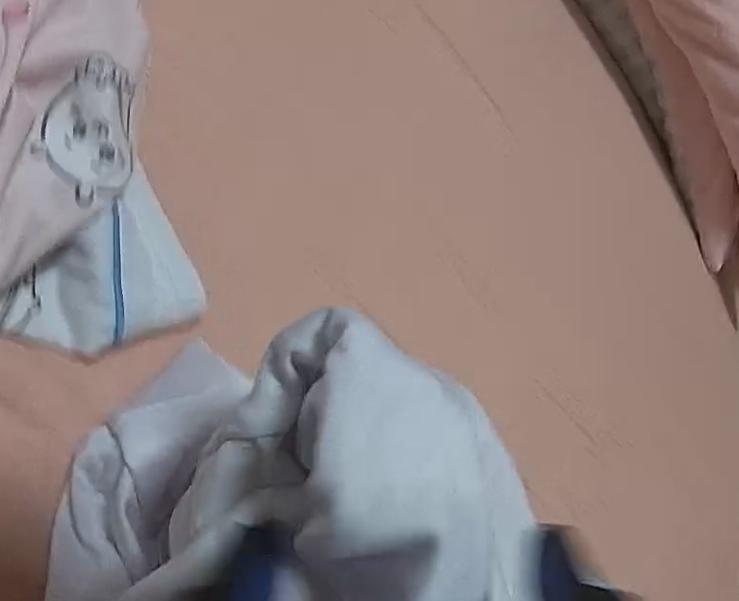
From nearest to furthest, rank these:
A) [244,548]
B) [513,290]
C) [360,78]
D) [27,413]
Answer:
[244,548]
[27,413]
[360,78]
[513,290]

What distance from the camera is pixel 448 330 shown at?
283mm

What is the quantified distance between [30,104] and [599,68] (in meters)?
0.560

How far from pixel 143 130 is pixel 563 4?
1.657ft

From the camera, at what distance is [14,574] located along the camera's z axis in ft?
0.431

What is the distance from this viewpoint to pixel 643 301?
1.516 feet

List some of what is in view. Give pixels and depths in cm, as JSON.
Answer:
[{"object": "pale blue shirt", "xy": [403, 513], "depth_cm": 8.9}, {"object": "pink bed sheet", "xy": [374, 61], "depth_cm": 29.9}]

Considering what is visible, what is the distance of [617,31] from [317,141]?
495mm

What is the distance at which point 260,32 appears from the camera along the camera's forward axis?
0.250m

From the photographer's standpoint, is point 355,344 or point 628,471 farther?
point 628,471

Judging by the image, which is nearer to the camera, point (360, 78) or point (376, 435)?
point (376, 435)

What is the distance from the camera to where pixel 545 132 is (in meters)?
0.412

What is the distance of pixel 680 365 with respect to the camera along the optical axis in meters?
0.497

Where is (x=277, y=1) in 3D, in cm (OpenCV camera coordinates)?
(-4.6, -14.9, 26.3)

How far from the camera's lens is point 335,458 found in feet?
0.293

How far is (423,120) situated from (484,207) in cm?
6.0

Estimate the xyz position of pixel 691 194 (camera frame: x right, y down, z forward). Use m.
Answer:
(0.377, -0.137, 0.619)

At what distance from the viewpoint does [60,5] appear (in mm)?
143
